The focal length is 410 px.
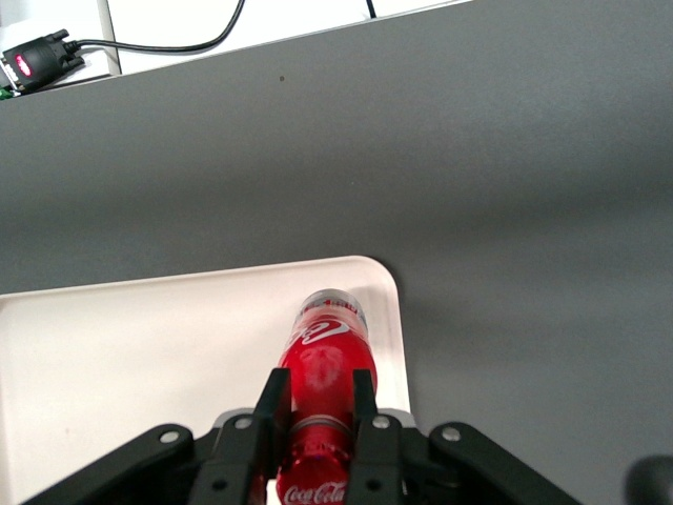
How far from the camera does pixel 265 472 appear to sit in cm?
11.2

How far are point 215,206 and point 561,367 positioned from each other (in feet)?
1.06

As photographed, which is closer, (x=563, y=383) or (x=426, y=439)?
(x=426, y=439)

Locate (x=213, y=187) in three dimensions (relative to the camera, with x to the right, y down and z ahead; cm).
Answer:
(-11.1, -5.7, 35.2)

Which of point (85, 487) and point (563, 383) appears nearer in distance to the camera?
point (85, 487)

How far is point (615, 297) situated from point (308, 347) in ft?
0.93

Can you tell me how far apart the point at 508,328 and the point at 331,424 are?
0.25 meters

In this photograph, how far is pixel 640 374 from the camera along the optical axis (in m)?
0.33

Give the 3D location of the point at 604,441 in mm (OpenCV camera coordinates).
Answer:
(218, 157, 334)

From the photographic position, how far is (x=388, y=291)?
1.115 feet

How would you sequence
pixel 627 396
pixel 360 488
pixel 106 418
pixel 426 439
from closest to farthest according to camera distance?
pixel 360 488 < pixel 426 439 < pixel 627 396 < pixel 106 418

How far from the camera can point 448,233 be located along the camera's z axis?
34.0 cm

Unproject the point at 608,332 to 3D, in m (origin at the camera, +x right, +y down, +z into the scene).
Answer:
(0.221, 0.066, 0.333)

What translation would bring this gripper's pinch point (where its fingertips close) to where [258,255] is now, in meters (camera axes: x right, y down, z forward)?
(-0.062, -0.051, 0.195)

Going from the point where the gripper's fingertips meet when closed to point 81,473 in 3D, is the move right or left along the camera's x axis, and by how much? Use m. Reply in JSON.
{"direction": "left", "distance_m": 0.048}

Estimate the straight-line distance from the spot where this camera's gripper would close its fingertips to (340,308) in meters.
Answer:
0.09

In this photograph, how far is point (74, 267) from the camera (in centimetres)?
36.0

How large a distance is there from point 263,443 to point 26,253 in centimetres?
36.7

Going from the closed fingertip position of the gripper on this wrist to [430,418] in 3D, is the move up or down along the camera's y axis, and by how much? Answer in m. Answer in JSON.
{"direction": "down", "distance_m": 0.087}

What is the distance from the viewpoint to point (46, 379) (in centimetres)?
36.2

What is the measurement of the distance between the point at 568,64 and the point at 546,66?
0.02 meters

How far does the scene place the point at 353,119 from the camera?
0.34 meters

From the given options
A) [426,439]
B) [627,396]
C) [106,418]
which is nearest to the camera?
[426,439]

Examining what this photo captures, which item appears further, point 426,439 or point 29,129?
point 29,129

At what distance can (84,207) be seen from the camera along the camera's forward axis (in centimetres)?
35.9

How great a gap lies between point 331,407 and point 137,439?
0.213 feet

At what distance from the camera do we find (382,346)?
0.34 meters
